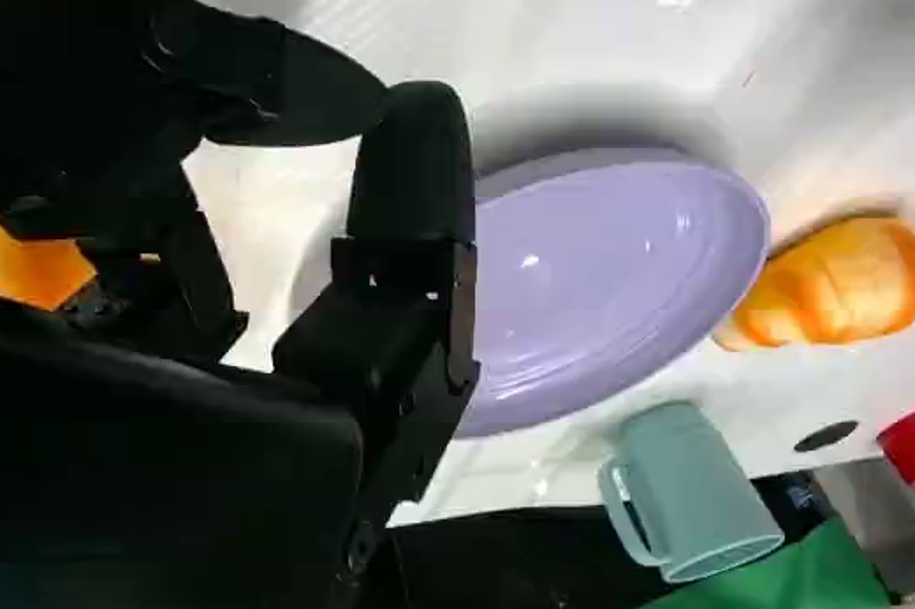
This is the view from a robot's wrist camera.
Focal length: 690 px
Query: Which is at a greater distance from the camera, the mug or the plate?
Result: The mug
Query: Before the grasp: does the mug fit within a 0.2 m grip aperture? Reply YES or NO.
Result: YES
